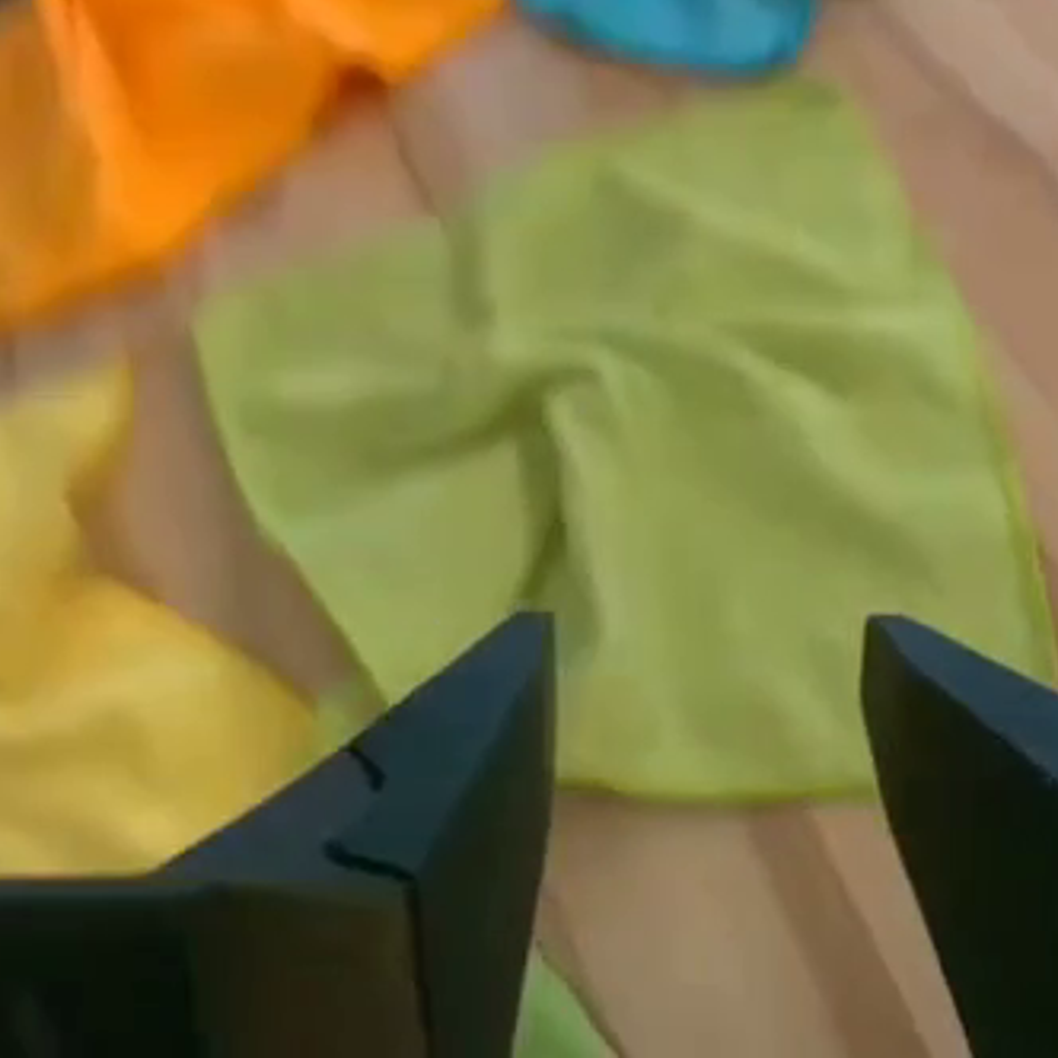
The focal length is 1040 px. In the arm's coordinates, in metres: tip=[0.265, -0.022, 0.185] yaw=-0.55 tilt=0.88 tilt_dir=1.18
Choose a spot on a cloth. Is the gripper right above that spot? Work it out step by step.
Cloth: pixel (613, 406)
Spot straight below the gripper: (809, 898)
Error right in the image ≈ -0.058 m
Error up in the image ≈ 0.165 m
Image right, in the arm's axes = (cos(yaw), sin(yaw)) = (cos(-0.55), sin(-0.55)) = (0.853, -0.523)
Image up, in the arm's axes = (-sin(yaw), cos(yaw)) = (0.523, 0.853)
Move = error right * image right + error up * image up = -0.058 * (0.853, -0.523) + 0.165 * (0.523, 0.853) = (0.037, 0.171) m
Target = tip + move = (0.265, -0.022) + (0.037, 0.171) = (0.302, 0.149) m
Distance to move = sqrt(0.037^2 + 0.171^2) = 0.175 m
Lined up (within 0.02 m)? 0.175 >= 0.02, so no
